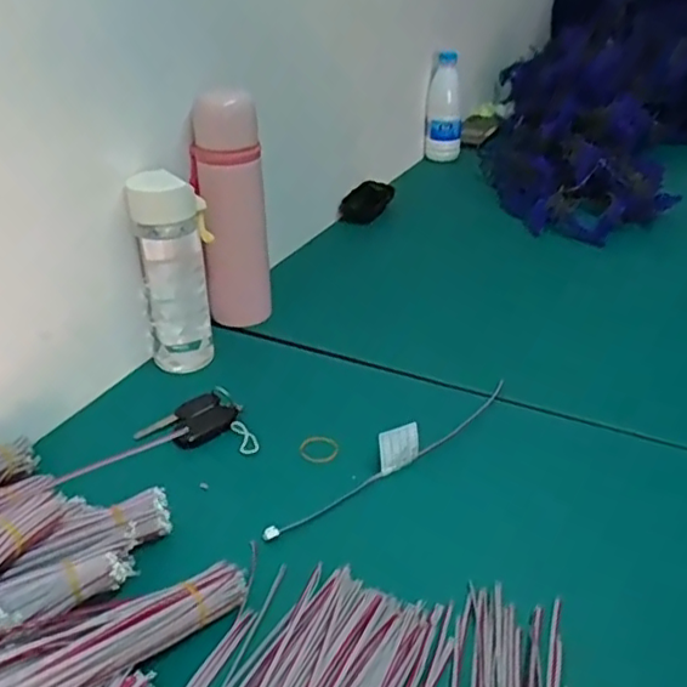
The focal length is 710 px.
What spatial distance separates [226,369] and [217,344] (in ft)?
0.116

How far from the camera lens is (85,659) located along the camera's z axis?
15.08 inches

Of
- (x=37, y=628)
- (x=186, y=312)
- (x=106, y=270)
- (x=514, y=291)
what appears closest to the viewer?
(x=37, y=628)

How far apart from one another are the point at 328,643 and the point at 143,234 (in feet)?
1.274

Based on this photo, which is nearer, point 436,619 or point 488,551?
point 436,619

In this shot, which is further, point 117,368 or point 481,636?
point 117,368

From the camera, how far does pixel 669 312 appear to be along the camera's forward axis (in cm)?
122.4

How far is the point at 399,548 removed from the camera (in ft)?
2.397

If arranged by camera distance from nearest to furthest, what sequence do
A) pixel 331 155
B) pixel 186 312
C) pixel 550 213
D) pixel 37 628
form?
1. pixel 37 628
2. pixel 186 312
3. pixel 550 213
4. pixel 331 155

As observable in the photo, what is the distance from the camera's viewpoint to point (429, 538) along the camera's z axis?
2.358 ft

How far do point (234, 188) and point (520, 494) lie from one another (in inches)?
15.72

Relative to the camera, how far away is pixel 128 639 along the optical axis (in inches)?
15.80

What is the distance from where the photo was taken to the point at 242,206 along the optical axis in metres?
0.711

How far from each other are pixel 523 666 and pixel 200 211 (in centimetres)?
45.2

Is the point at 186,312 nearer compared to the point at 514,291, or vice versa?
the point at 186,312

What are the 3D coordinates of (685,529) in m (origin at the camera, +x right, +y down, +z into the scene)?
(0.300, 0.163, 0.622)

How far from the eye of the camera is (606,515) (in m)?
0.637

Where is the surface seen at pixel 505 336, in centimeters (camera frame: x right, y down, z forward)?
(30.5, -1.3, 133.5)

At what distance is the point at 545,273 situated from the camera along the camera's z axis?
1.131m

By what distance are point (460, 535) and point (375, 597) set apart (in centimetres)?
27.7

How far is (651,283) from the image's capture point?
45.62 inches

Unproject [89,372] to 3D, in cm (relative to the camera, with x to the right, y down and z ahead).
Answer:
(-22.8, 2.6, 63.7)

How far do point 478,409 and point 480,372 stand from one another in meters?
0.844
